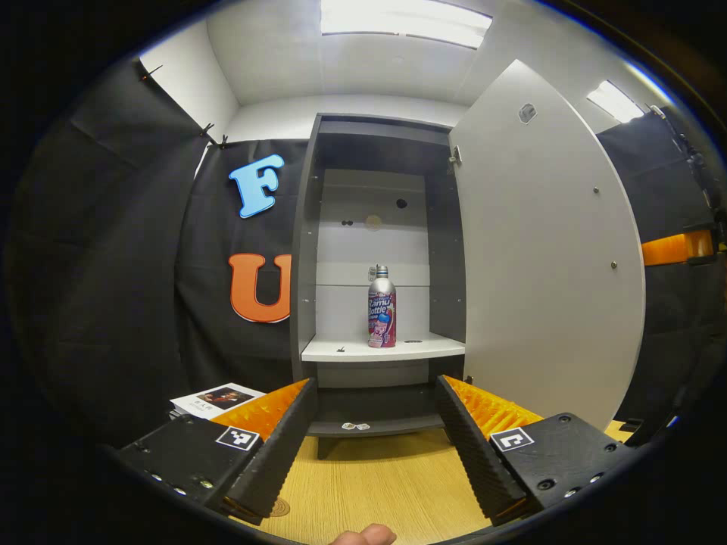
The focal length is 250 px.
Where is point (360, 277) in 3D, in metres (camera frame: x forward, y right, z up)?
(0.717, -0.010, -0.017)

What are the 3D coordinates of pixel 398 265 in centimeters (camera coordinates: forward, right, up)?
(73.3, 10.7, 2.5)

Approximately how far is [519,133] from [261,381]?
1084mm

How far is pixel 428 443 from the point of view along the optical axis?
470 millimetres

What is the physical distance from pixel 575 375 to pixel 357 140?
688mm

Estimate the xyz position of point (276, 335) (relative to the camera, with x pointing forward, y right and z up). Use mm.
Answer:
(811, -318, -257)

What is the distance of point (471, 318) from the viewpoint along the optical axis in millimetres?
440

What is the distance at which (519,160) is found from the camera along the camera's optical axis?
0.28 metres

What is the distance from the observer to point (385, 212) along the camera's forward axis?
75.0 cm

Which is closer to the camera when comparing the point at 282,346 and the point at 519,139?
the point at 519,139

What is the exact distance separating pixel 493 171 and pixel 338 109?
145.0 cm

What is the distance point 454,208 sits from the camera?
0.53m

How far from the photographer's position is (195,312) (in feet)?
2.53

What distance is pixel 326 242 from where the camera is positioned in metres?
0.72

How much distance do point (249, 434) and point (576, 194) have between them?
365mm

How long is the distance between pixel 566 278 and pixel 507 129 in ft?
0.98

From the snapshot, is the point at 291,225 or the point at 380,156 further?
the point at 291,225

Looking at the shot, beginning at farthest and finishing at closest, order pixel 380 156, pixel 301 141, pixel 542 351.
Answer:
pixel 301 141 > pixel 380 156 > pixel 542 351

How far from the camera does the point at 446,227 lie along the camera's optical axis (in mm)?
586

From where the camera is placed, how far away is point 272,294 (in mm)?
857

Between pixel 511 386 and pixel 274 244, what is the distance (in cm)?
92.4

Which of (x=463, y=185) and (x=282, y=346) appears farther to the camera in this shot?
(x=282, y=346)

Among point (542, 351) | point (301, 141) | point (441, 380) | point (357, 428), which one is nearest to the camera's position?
point (441, 380)
